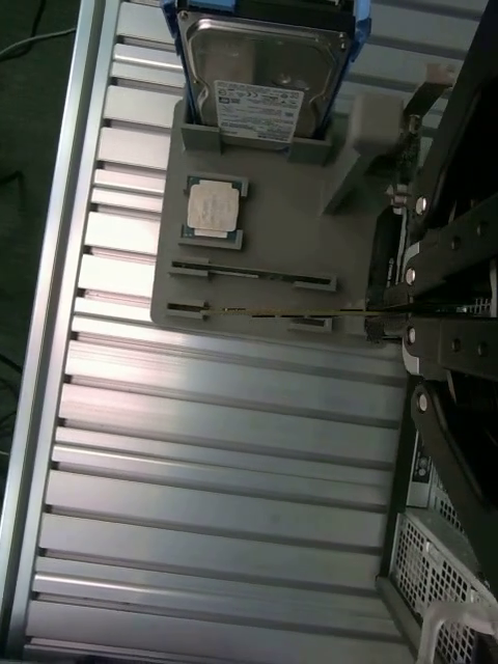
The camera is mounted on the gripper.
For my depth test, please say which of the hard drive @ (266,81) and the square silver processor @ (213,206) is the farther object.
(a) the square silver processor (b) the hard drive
(a)
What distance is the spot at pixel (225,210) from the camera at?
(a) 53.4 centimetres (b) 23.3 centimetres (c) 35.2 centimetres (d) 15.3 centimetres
(c)
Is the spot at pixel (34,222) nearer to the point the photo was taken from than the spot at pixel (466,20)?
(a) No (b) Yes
(a)
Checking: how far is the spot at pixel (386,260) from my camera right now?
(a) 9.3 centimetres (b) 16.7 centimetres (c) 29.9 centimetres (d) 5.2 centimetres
(c)
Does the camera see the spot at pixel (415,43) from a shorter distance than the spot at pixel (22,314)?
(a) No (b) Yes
(b)
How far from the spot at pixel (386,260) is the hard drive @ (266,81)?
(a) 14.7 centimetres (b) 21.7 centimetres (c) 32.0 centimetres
(a)
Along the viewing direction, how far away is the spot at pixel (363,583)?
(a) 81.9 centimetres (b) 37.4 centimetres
(b)
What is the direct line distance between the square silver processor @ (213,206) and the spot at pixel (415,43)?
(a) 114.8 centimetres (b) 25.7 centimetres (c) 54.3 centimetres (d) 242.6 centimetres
(b)
